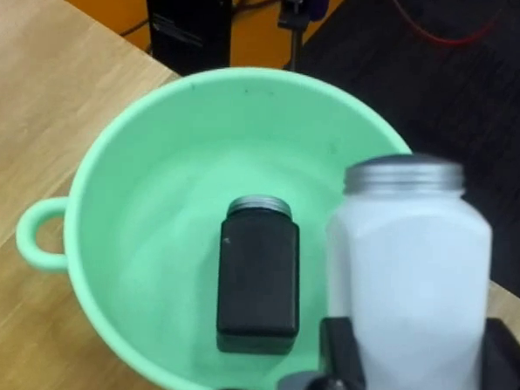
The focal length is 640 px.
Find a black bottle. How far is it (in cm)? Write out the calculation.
Position in the image: (258, 272)
Endpoints: (217, 274), (299, 275)
Size in pixels = √((299 - 217)² + (275 - 274)²) = 82 px
Real size ≈ 3.5 cm
Depth = focal length × real size / size in pixels = 640 × 3.5 / 82 = 27.3 cm
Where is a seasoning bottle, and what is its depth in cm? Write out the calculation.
Position in the image: (413, 264)
Endpoints: (328, 293), (488, 293)
Size in pixels = 488 - 328 = 160 px
Real size ≈ 4.0 cm
Depth = focal length × real size / size in pixels = 640 × 4.0 / 160 = 16.0 cm
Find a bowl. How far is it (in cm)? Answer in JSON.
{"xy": [135, 228], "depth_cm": 31.3}
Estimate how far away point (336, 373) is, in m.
0.136
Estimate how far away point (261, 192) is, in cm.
33.5
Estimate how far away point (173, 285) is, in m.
0.309
